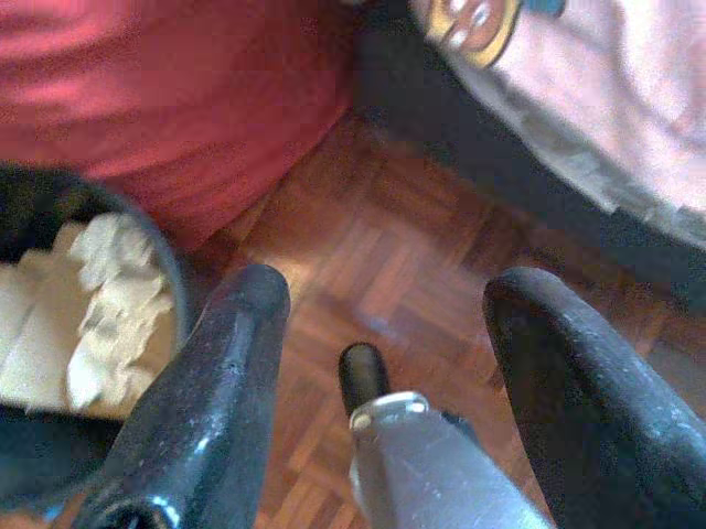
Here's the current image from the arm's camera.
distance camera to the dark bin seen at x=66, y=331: 50.5 centimeters
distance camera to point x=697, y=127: 30.9 centimeters
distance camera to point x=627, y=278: 67.1 centimeters
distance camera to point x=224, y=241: 65.8 centimeters
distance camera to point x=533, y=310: 8.2 centimeters
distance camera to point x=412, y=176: 67.5 centimeters
